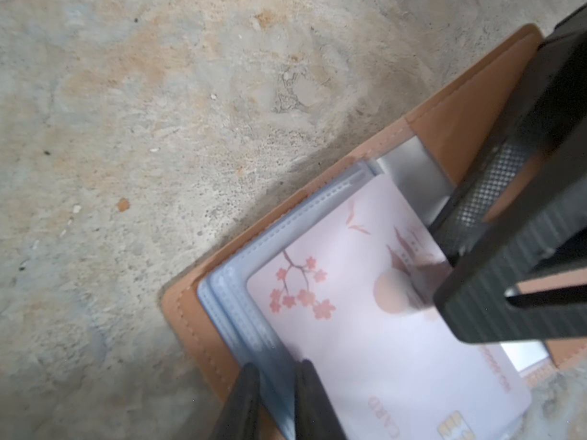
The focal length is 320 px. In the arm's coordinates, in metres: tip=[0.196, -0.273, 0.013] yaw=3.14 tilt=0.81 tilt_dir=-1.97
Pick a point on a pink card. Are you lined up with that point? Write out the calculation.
Pink card: at (354, 337)
Going straight down, the gripper lands at: (277, 372)
Gap right in the image: about 0.019 m
Gap up in the image: about 0.009 m
Image right, in the arm's axes = (cos(yaw), sin(yaw)) = (cos(3.14), sin(3.14)) = (-1.000, 0.002)
Image up, in the arm's axes = (-sin(yaw), cos(yaw)) = (-0.002, -1.000)
Move = gap right * image right + gap up * image up = 0.019 * (-1.000, 0.002) + 0.009 * (-0.002, -1.000) = (-0.019, -0.009) m
New position = tip + move = (0.196, -0.273) + (-0.019, -0.009) = (0.177, -0.282) m
Length of the move = sqrt((-0.019)^2 + (-0.009)^2) = 0.021 m
Lined up (within 0.02 m)? 0.021 >= 0.02, so no
